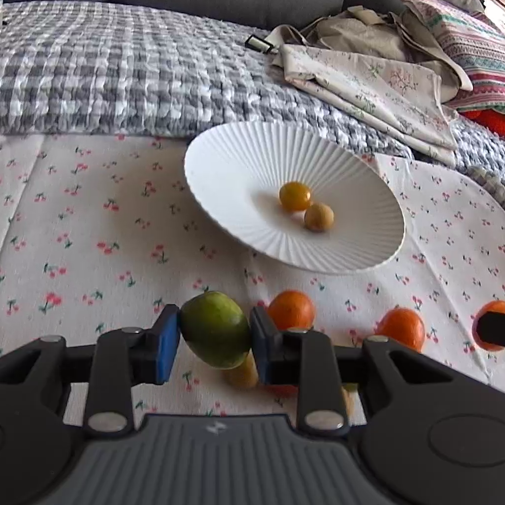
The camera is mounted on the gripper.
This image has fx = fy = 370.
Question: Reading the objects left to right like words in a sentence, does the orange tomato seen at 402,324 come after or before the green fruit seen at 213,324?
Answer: after

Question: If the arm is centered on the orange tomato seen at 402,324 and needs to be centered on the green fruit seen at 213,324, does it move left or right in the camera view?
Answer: left

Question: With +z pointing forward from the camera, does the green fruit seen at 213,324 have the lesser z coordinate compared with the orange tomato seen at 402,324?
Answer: yes

